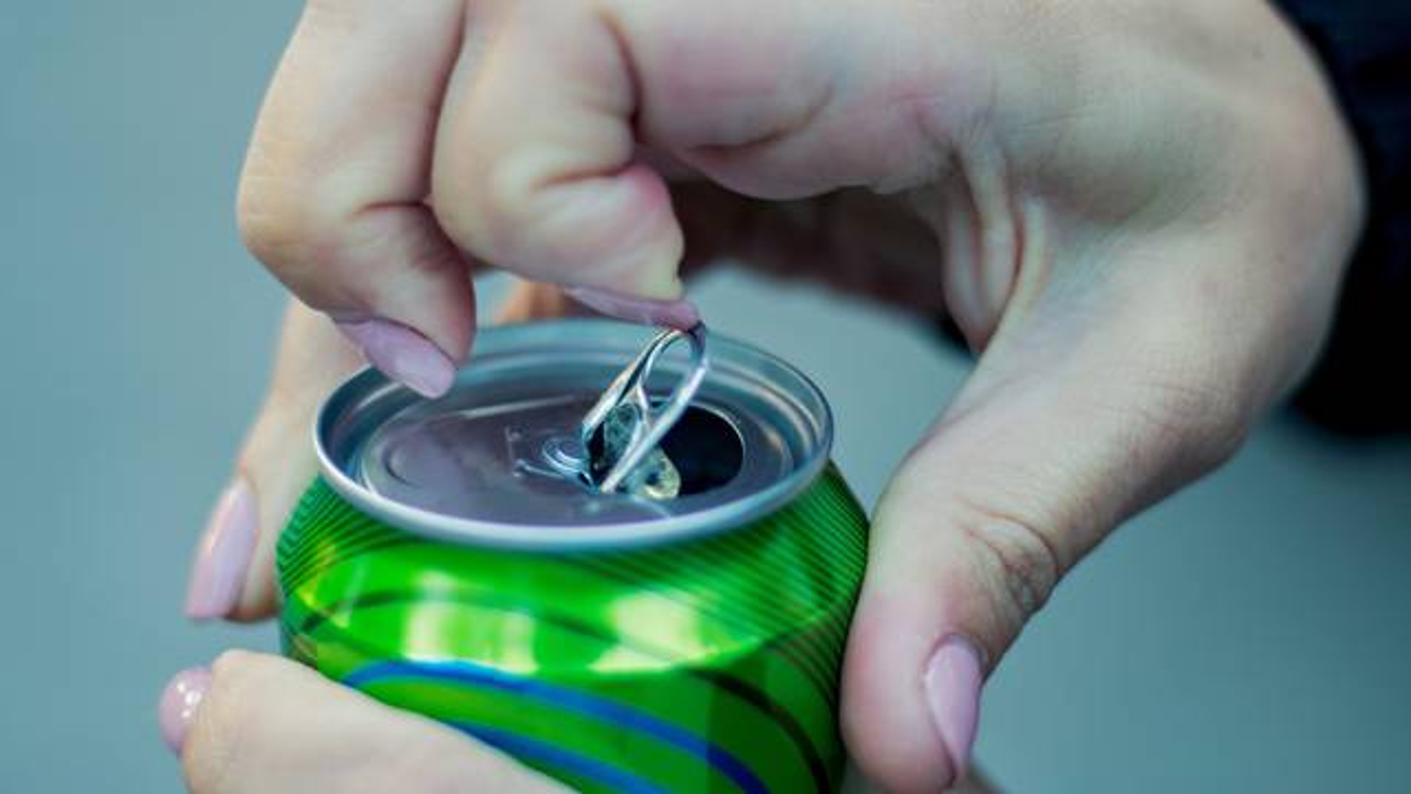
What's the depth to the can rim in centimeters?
Around 24.4 centimeters.
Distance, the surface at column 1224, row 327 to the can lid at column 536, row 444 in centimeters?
Around 8.5 centimeters.
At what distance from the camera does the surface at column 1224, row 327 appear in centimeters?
Around 29.5 centimeters.
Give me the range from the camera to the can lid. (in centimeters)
Around 27.2 centimeters.
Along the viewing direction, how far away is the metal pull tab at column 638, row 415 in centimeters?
Around 26.8 centimeters.
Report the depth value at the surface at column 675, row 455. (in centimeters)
Around 27.3 centimeters.
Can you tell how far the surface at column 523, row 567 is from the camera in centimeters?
Around 24.7 centimeters.
